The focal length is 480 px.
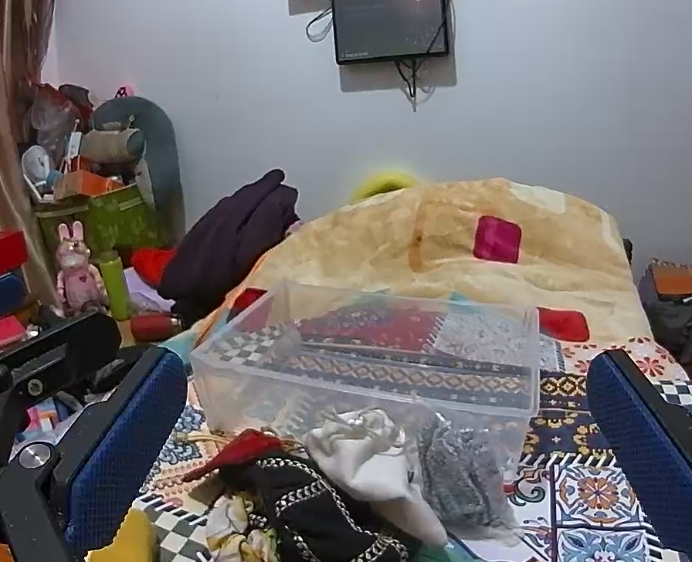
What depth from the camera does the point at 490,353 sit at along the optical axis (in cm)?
45.5

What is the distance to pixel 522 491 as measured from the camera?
0.30 m

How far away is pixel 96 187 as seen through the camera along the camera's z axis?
64.38 inches

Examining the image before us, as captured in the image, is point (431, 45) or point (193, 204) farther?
point (193, 204)

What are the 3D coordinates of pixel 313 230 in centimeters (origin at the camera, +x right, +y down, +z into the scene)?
(-7.0, -10.7, 101.4)

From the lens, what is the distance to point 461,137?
159.2 centimetres

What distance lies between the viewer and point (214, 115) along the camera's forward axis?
5.971ft

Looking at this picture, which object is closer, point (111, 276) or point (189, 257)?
point (189, 257)

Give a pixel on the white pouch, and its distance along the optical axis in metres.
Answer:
(374, 455), 0.262 metres

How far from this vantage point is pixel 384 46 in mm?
1468

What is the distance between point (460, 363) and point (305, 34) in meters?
1.53

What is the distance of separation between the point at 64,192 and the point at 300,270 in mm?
1217

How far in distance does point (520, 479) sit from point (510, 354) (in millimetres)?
155

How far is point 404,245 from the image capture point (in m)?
0.88

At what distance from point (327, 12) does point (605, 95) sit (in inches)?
41.24

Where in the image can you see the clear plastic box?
(366, 359)

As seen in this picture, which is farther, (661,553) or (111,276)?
(111,276)

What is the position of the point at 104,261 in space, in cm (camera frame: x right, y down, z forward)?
(-64.7, -3.6, 116.5)

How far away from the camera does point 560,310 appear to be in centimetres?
68.9
